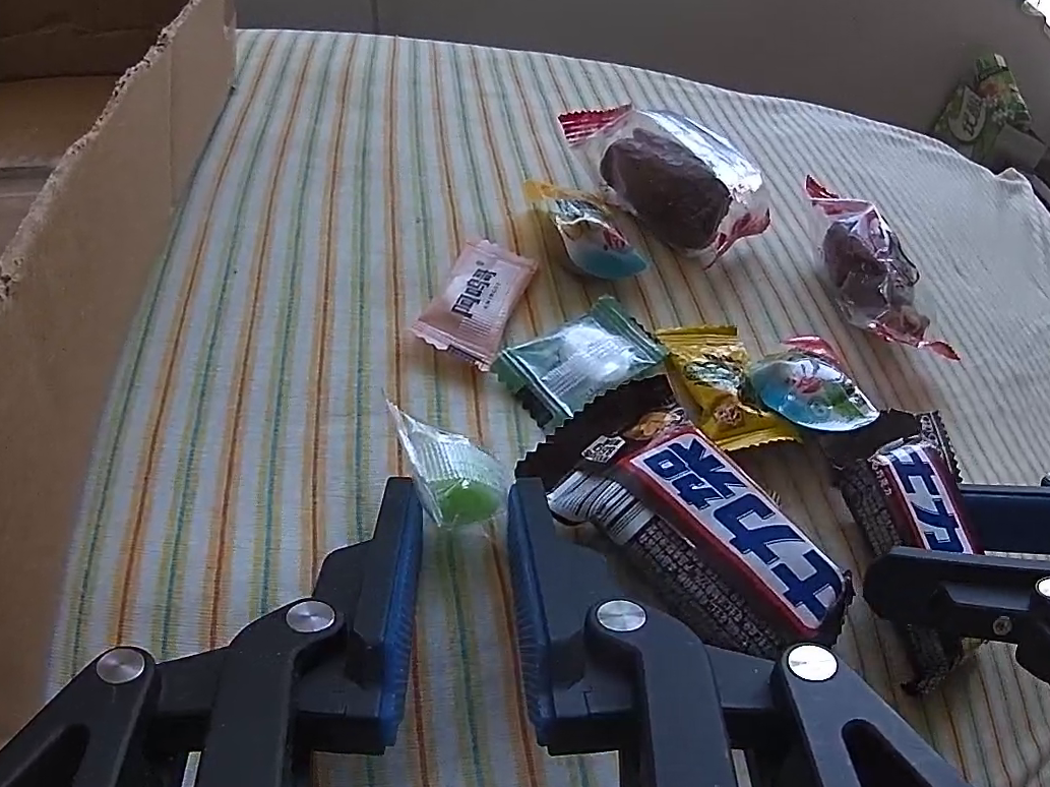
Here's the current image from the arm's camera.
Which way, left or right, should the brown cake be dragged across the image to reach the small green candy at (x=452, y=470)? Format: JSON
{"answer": "left"}
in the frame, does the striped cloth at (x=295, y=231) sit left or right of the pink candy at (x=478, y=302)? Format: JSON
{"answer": "left"}
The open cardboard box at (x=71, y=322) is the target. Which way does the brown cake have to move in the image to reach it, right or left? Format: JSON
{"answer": "left"}
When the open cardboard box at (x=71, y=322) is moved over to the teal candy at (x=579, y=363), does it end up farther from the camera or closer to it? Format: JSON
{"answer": "farther"}
